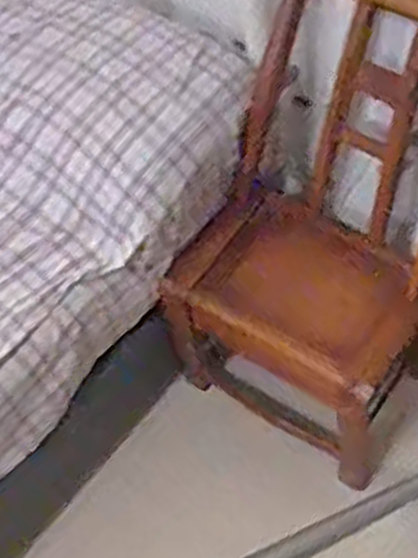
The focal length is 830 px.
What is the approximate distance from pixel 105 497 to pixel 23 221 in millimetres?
621

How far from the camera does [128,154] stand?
127.9cm

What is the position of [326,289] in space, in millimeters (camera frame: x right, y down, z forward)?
(208, 19, 1453)

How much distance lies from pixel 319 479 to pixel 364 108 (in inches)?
29.69

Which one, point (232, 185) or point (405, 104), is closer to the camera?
point (405, 104)

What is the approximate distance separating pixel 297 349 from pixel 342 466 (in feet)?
1.009

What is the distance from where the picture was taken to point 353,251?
56.44 inches

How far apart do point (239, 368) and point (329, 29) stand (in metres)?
0.710

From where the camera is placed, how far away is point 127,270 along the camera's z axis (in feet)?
4.266

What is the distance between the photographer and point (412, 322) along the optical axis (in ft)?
4.581

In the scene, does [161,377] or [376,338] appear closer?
[376,338]

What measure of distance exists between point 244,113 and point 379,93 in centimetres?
21.8

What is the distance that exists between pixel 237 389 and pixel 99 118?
0.656 metres

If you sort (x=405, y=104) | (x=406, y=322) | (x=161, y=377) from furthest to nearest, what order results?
(x=161, y=377) > (x=406, y=322) > (x=405, y=104)

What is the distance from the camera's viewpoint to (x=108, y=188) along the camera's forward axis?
4.227 feet

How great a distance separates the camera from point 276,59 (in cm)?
131.6

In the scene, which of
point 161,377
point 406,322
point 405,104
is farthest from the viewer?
point 161,377

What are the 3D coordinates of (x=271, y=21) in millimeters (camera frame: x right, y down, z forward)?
(101, -414, 1338)

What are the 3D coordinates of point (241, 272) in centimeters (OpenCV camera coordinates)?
(5.7, -1.1, 146.8)

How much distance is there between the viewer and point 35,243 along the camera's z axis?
132.2 cm

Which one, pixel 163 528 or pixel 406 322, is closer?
pixel 406 322

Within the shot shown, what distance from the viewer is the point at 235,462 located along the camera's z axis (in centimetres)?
168.3

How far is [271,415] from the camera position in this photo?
5.553 ft
